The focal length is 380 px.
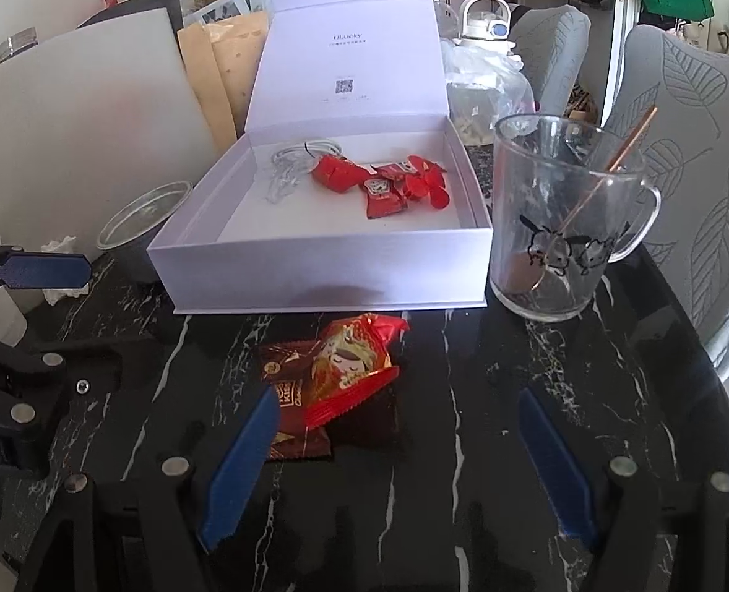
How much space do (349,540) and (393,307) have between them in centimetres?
14.4

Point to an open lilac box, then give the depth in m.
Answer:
[338,278], 0.229 m

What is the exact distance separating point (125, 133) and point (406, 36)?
34.7cm

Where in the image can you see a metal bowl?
(143,223)

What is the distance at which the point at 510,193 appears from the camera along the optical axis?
6.99 inches

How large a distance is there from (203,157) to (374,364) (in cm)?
38.0

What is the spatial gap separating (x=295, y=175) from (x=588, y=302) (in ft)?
1.04

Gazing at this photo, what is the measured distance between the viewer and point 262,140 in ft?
1.27

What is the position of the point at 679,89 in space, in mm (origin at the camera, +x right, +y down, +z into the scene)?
(416, -278, 319)

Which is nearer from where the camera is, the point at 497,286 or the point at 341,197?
the point at 497,286

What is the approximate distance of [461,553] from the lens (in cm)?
13.3

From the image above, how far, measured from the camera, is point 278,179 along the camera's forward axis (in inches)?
15.63

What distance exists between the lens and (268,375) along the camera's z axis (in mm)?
205

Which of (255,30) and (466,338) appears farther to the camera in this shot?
(255,30)

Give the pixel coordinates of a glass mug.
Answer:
(561,223)

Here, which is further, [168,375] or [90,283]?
[90,283]

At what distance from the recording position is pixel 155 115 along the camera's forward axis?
0.36 meters

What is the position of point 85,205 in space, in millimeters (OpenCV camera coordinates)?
(-297, -91, 313)

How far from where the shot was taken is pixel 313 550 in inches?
5.58

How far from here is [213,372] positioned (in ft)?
0.73
